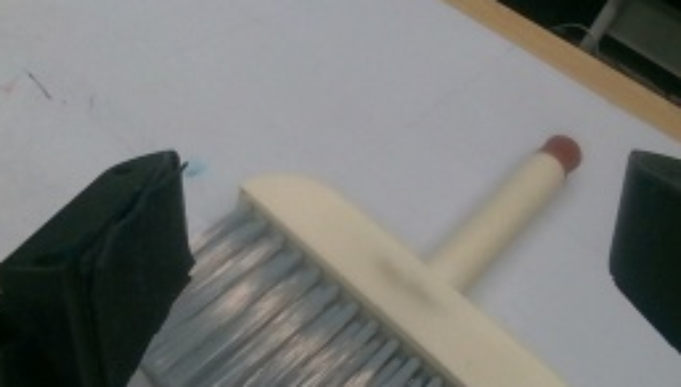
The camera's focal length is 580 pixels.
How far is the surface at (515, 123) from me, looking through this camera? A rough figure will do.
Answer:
35 cm.
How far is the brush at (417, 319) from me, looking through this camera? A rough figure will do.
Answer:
21 cm.
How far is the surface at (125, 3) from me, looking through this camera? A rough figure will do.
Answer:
33 cm.
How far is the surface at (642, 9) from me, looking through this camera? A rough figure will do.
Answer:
148 cm.
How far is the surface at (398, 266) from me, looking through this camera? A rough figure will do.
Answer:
22 cm.
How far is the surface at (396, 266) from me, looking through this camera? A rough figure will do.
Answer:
22 cm.
